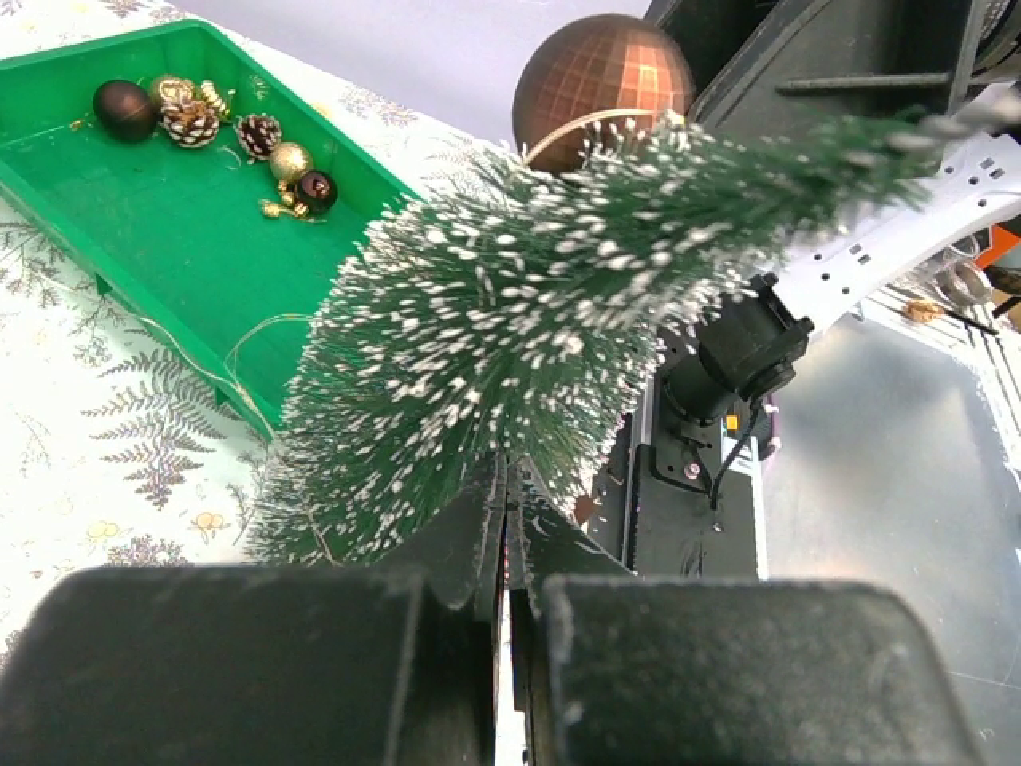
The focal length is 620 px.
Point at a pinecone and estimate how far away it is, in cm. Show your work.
Location: (260, 134)
Opposite edges: (243, 144), (280, 126)
Size in pixels = √((280 - 243)² + (144 - 126)²) = 41 px
Physical size ≈ 3.8 cm
Depth = focal length × physical size / size in pixels = 620 × 3.8 / 41 = 57.5 cm
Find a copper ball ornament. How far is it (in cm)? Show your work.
Location: (125, 110)
Opposite edges: (103, 124), (149, 96)
Size in pixels = √((149 - 103)² + (124 - 96)²) = 54 px
Physical size ≈ 4.5 cm
Depth = focal length × physical size / size in pixels = 620 × 4.5 / 54 = 51.7 cm
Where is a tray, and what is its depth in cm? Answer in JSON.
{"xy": [161, 219], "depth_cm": 51.3}
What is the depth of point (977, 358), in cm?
86.3
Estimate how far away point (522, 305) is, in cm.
13.5
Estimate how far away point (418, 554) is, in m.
0.09
